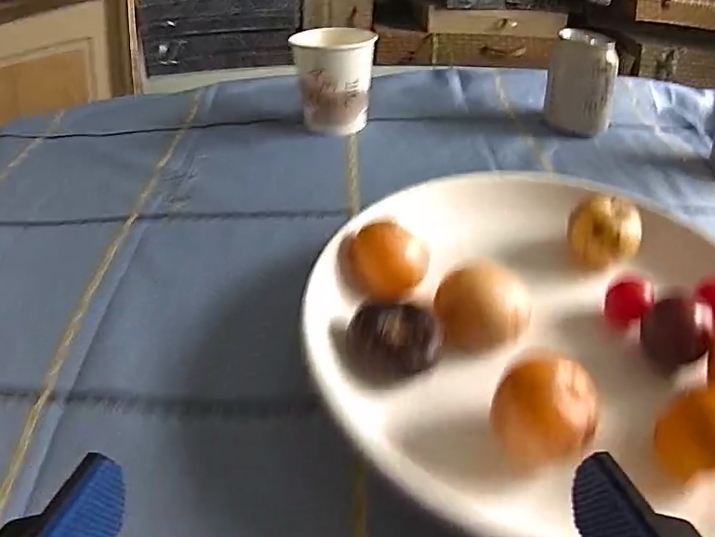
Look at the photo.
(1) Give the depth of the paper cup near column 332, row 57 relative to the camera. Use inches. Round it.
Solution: 17 inches
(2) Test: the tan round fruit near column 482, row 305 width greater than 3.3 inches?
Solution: no
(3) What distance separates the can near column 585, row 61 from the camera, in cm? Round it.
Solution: 44 centimeters
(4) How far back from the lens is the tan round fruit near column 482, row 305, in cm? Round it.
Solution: 25 centimeters
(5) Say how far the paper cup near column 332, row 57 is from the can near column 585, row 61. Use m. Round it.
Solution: 0.22 meters
